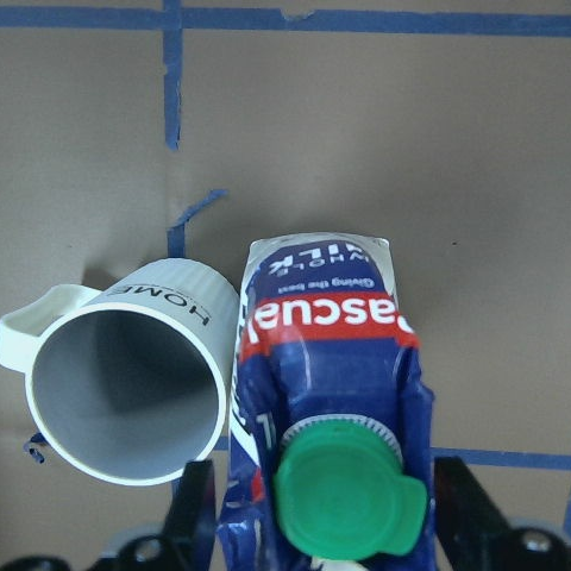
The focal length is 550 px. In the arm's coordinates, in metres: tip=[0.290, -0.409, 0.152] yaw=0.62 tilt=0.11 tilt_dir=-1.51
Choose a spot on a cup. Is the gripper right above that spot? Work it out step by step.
Cup: at (125, 363)
Spot straight below the gripper: (322, 484)
Offset right in the picture ~ -0.108 m
Offset up in the picture ~ -0.014 m (as if seen from straight overhead; perspective puts the point's pixel above the landing spot)
Picture right, in the arm's axes = (cos(yaw), sin(yaw)) = (cos(0.62), sin(0.62)) = (0.814, 0.581)
Picture up, in the arm's axes = (-sin(yaw), cos(yaw)) = (-0.581, 0.814)
Move = offset right * picture right + offset up * picture up = -0.108 * (0.814, 0.581) + (-0.014) * (-0.581, 0.814) = (-0.080, -0.074) m
Goal = tip + move = (0.290, -0.409) + (-0.080, -0.074) = (0.210, -0.483) m
Distance to move = sqrt((-0.080)**2 + (-0.074)**2) = 0.109 m
Lined up (within 0.02 m)? 0.109 >= 0.02, so no
